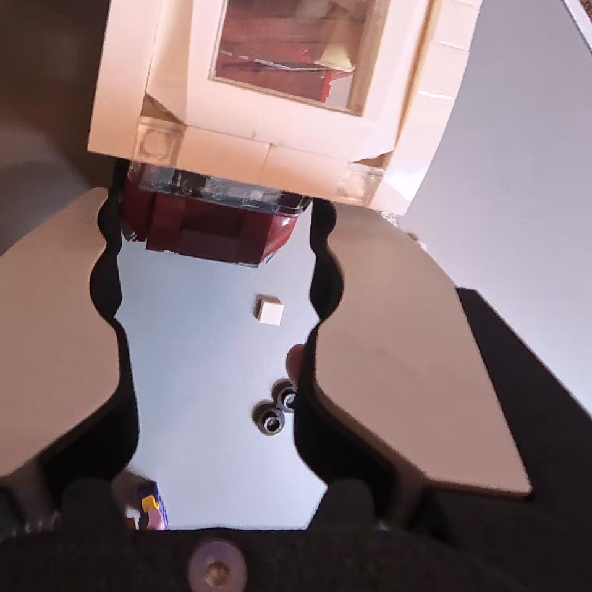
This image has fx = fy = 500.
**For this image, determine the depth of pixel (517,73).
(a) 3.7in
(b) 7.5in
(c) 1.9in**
b

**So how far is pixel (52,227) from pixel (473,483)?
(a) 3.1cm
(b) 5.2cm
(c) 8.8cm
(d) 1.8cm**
c

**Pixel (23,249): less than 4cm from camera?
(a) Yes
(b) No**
b

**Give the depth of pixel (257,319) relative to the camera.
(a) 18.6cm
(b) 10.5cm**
a

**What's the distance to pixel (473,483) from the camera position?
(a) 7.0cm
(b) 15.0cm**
a

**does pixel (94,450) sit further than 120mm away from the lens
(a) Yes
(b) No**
b

